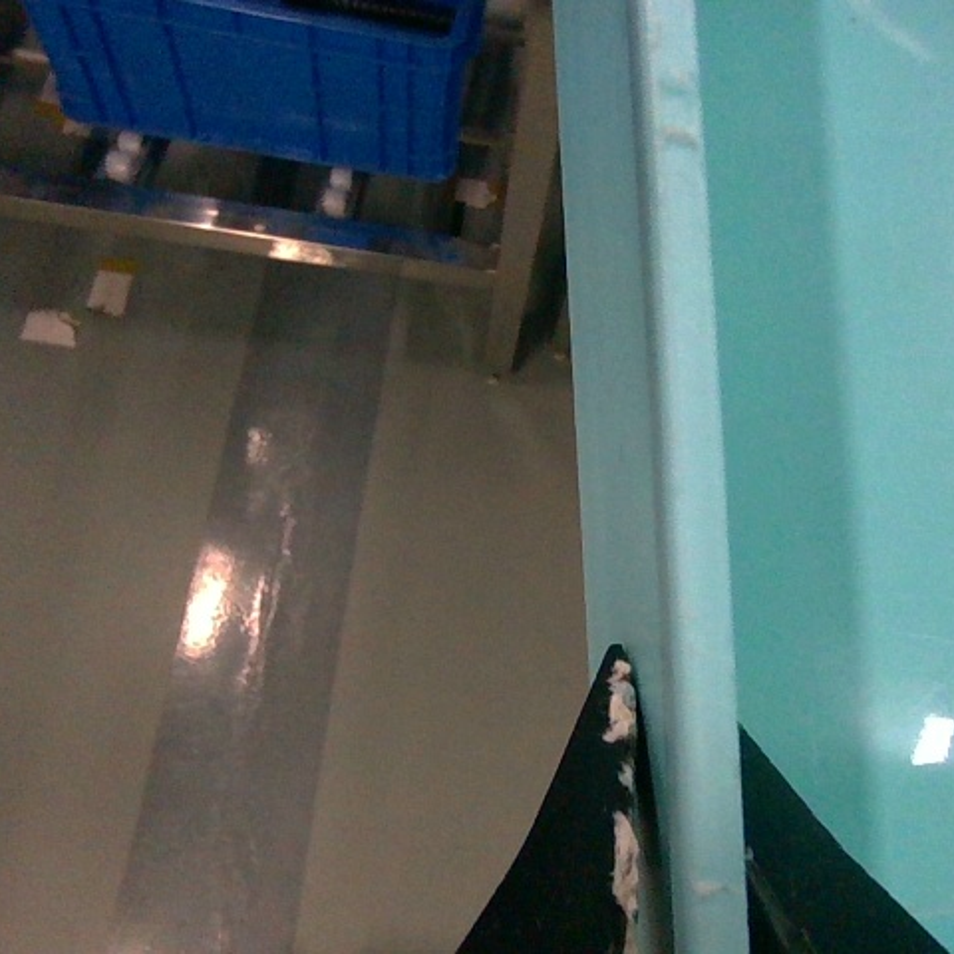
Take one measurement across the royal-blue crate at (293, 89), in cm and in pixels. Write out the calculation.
Actual span: about 37.4 cm
Edges: (60, 89), (462, 89)
Span in the image = 462 - 60 = 402 px
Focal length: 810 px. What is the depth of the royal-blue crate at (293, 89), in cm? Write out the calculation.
Depth = focal length * actual span / span in the image = 810 * 37.4 / 402 = 75.4 cm
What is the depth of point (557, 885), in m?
0.062
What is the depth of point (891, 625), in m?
0.161
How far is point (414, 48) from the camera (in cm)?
68.5
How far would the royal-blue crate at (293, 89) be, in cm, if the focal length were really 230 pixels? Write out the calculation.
Depth = focal length * actual span / span in the image = 230 * 37.4 / 402 = 21.4 cm
